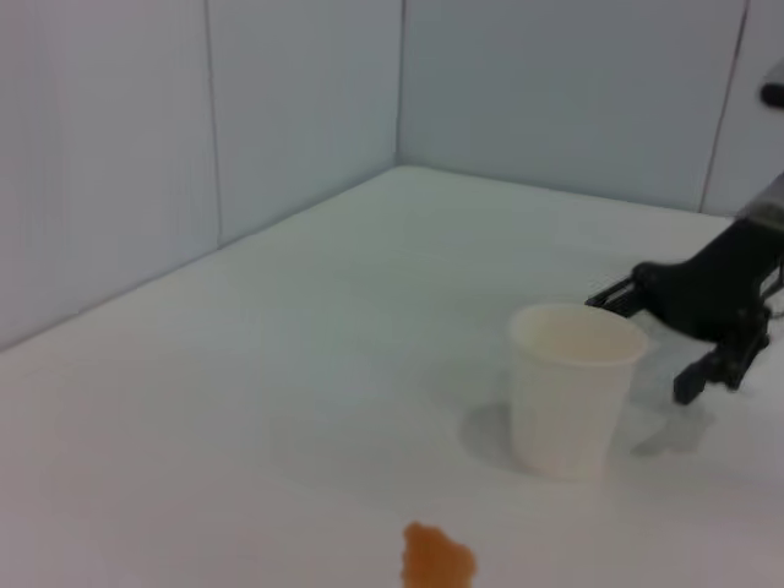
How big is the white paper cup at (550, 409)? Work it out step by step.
Real span ≈ 9.7 cm
Edge pixels: (529, 467), (589, 307)
Span in the image = √((589 − 529)² + (467 − 307)²) = 171 px
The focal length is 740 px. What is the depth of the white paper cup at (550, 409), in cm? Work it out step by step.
Depth = focal length × real span / span in the image = 740 × 9.7 / 171 = 42.0 cm
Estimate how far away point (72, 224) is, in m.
0.544
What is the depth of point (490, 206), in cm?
88.6
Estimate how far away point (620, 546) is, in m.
0.374
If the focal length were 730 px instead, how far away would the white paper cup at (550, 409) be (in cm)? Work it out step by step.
Depth = focal length × real span / span in the image = 730 × 9.7 / 171 = 41.4 cm
